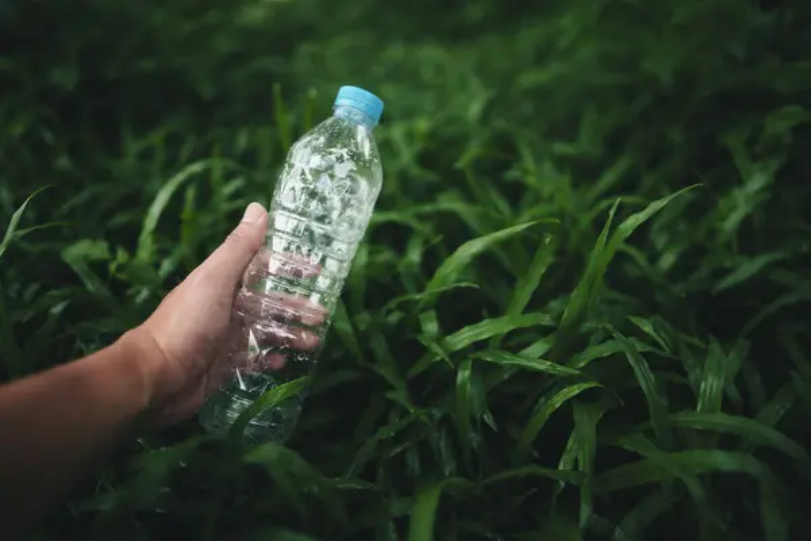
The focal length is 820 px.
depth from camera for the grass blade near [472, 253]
53.2 centimetres.
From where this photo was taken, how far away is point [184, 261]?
57.3 centimetres.
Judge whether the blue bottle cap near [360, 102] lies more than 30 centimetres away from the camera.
Yes.
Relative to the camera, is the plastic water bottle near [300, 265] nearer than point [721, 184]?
Yes.
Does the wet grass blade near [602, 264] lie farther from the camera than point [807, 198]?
No.
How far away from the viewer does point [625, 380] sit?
50.0 centimetres.
